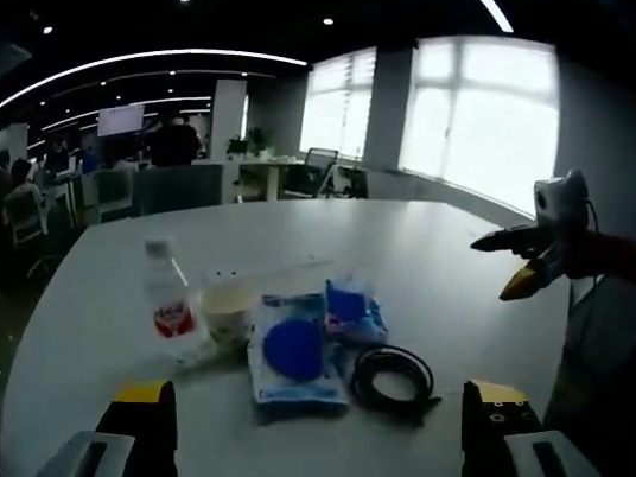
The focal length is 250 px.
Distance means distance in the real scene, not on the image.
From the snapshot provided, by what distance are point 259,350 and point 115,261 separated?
0.52 m

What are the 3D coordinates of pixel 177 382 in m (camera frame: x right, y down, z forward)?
(-0.188, 0.180, 0.252)

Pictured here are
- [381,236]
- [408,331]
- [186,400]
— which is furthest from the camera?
[381,236]

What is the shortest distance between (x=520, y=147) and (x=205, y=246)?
242.6cm

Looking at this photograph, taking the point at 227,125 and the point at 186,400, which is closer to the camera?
the point at 186,400

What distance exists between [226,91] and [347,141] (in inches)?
116.51

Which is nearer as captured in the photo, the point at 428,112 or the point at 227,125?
the point at 428,112

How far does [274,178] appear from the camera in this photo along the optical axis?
3767 millimetres

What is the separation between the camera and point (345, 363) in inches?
12.31

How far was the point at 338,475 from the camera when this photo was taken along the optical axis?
0.17 meters

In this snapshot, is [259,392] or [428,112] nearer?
[259,392]

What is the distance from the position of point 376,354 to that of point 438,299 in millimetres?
237

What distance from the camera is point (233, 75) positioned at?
4374 millimetres

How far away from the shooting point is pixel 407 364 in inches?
12.14

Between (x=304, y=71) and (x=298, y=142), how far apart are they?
150.6 cm

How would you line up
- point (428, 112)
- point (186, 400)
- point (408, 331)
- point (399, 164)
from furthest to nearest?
point (399, 164), point (428, 112), point (408, 331), point (186, 400)

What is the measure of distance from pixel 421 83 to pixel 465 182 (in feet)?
4.28

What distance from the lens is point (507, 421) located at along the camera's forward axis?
5.0cm

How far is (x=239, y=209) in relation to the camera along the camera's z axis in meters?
0.96

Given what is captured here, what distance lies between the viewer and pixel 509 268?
674 mm

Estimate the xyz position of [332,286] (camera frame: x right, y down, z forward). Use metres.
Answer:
(0.026, 0.085, 0.439)

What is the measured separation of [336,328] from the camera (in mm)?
351

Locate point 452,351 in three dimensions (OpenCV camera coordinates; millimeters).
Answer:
(219, 180, 337)
